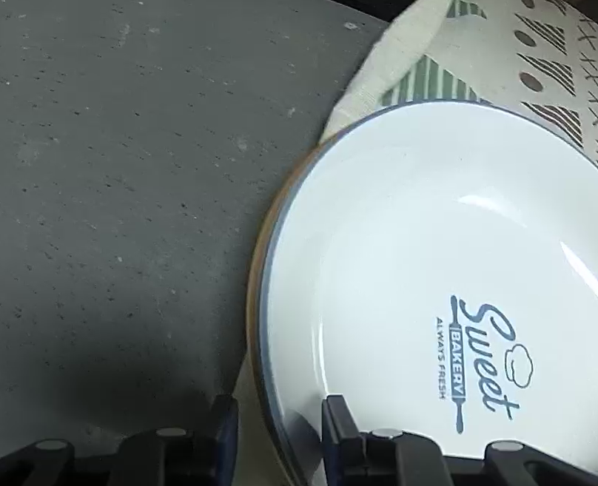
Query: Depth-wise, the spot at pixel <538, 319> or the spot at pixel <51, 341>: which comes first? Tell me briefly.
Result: The spot at pixel <51, 341> sits closer.
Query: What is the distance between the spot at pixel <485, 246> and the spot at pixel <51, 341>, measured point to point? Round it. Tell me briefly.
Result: It comes to 18 cm.
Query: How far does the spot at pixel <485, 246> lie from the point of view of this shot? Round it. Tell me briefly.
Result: The depth is 22 cm.
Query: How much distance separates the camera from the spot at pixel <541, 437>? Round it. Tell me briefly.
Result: Approximately 20 cm.
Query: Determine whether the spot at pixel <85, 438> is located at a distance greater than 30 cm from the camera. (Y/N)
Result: N.
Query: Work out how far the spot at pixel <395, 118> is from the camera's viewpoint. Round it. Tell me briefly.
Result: The camera is 21 cm from the spot at pixel <395, 118>.
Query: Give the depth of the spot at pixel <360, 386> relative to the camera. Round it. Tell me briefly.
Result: It's roughly 18 cm from the lens.
